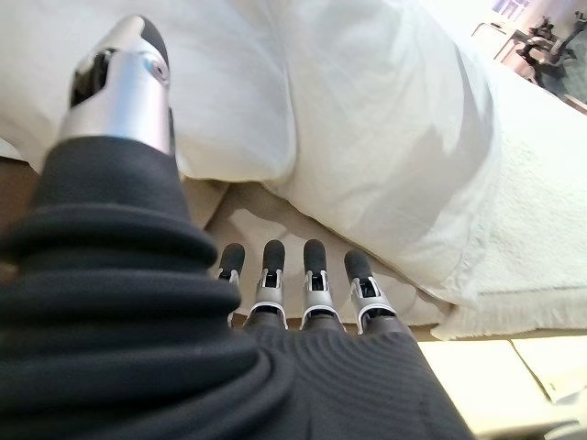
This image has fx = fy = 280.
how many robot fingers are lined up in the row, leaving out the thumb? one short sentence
There are four fingers in the row.
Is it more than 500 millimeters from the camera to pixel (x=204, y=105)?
No.
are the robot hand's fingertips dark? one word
Yes
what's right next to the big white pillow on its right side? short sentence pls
A white textured cloth with a fringed edge is next to the pillow.
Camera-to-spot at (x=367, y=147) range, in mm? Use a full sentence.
The z-distance from the camera to the spot at (x=367, y=147) is 284 millimeters.
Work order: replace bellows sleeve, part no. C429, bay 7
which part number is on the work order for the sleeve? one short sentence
The part number is C429.
